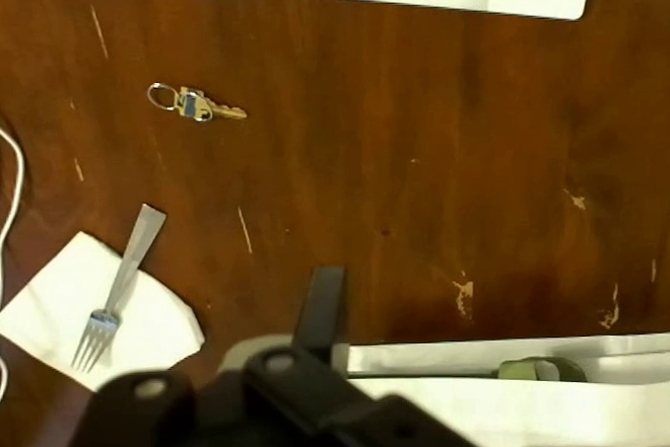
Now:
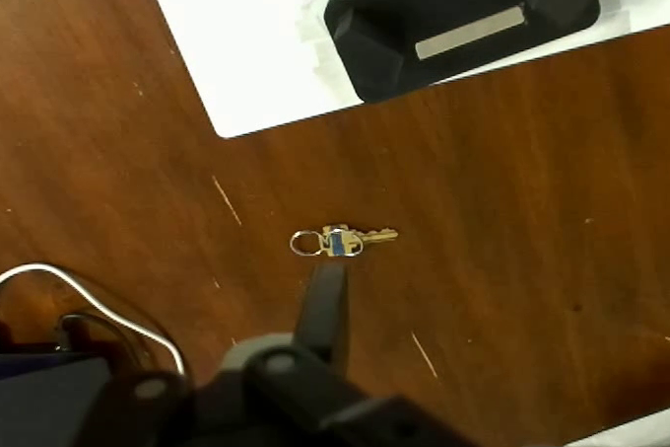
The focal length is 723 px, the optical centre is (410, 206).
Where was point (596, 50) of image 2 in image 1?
[456, 16]
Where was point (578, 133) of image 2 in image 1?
[423, 82]
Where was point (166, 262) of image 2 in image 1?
[29, 70]
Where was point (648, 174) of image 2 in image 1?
[473, 138]
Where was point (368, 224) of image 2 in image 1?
[222, 98]
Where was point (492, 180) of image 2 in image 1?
[340, 96]
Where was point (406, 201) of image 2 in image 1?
[261, 90]
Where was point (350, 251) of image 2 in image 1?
[200, 116]
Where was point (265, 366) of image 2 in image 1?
on the gripper
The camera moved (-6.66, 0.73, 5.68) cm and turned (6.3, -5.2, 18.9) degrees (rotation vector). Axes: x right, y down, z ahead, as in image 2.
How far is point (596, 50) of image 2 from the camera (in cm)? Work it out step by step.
In image 1: (456, 16)
Lens distortion: small
With the camera's turn undone = (456, 16) rotated by (-6.3, 5.2, -18.9) degrees = (469, 82)
Shift in x = 469 - 596 = -127 px
Pixels from centre = 469 - 410 = 59 px
Depth = (focal length * move right - pixels from centre * move ahead) / shift = (723 * (-6.66) - 59 * 5.68) / (-127) = (-4815.18 - 335.12) / (-127) = -5150.3 / (-127) = 40.6 cm
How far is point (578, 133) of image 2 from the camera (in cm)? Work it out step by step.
In image 1: (423, 82)
Lens distortion: small
With the camera's turn undone = (423, 82) rotated by (-6.3, 5.2, -18.9) degrees = (460, 153)
Shift in x = 460 - 578 = -118 px
Pixels from centre = 460 - 410 = 50 px
Depth = (focal length * move right - pixels from centre * move ahead) / shift = (723 * (-6.66) - 50 * 5.68) / (-118) = (-4815.18 - 284) / (-118) = -5099.18 / (-118) = 43.2 cm
